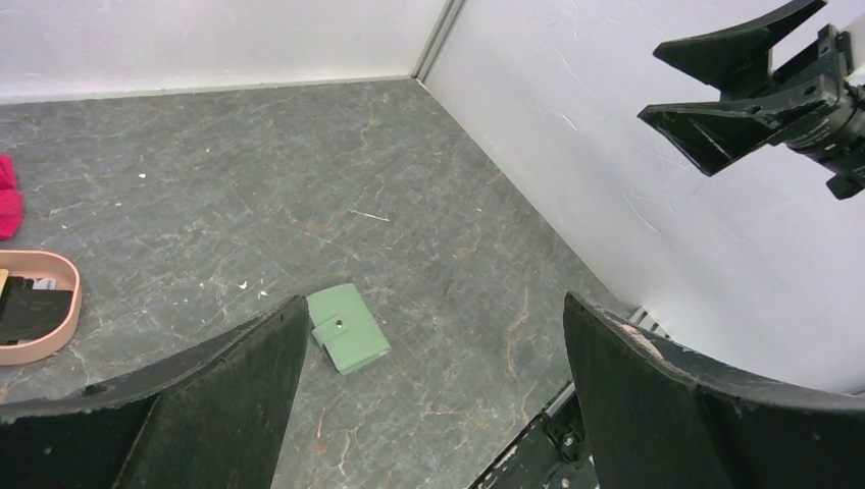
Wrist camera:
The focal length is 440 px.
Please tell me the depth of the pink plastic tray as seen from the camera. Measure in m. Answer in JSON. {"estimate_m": 0.42}
